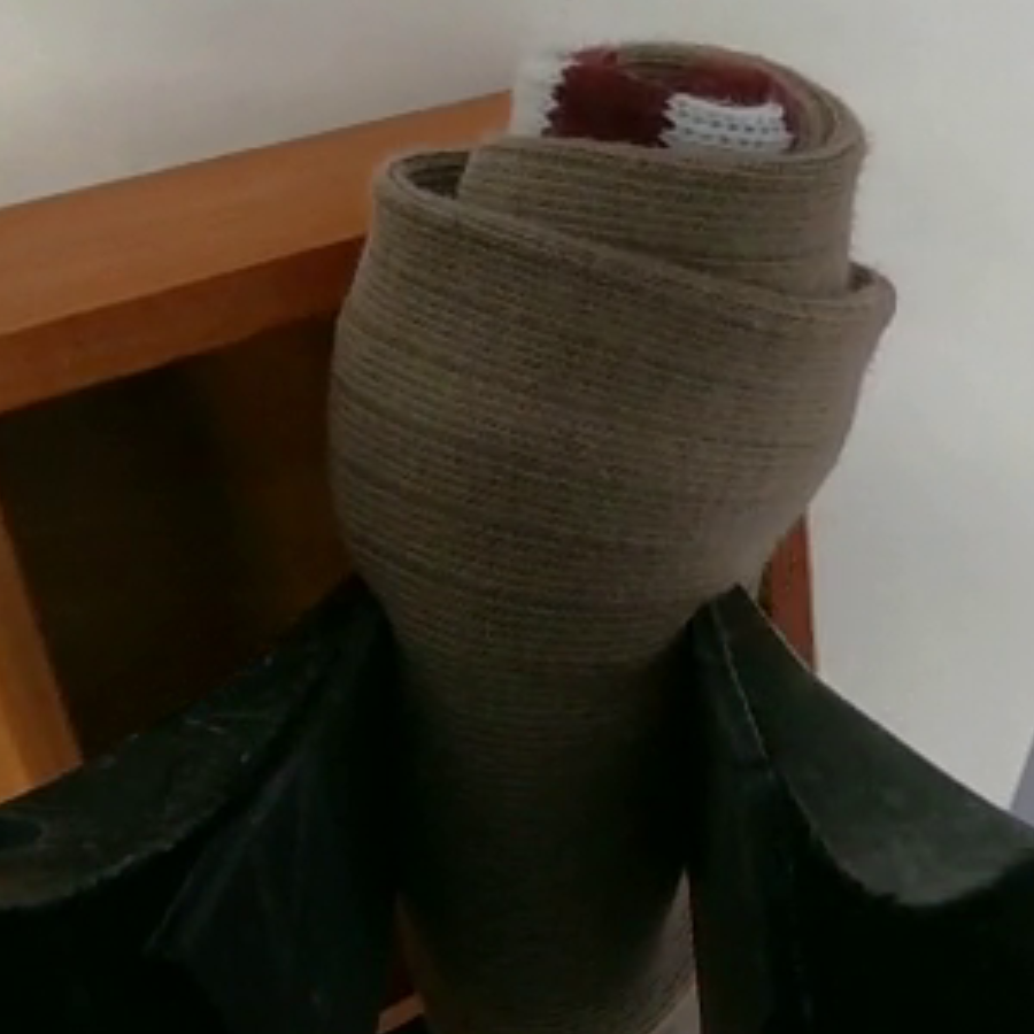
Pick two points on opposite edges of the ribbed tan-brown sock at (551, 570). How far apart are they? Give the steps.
Actual size ≈ 9.5 cm
Opposite edges: (436, 1029), (682, 50)
Apparent size = sqrt((682 - 436)^2 + (1029 - 50)^2) = 1009 px
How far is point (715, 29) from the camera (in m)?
0.198
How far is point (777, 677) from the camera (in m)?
0.106
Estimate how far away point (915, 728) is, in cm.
27.5
